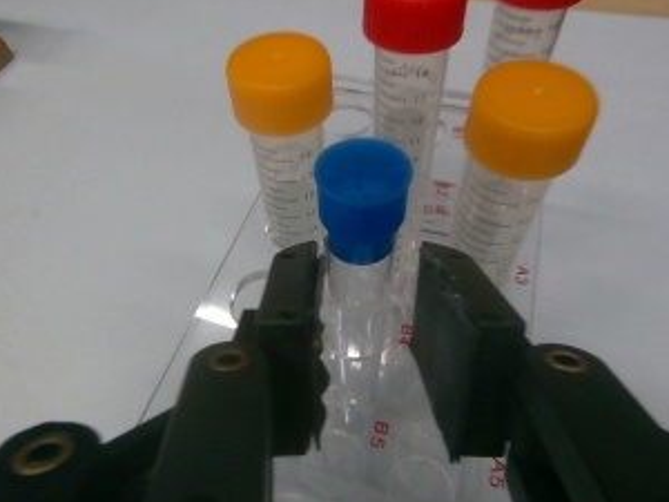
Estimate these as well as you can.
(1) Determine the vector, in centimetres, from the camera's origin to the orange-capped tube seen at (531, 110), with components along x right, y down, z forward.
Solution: [3.5, -2.4, 7.9]
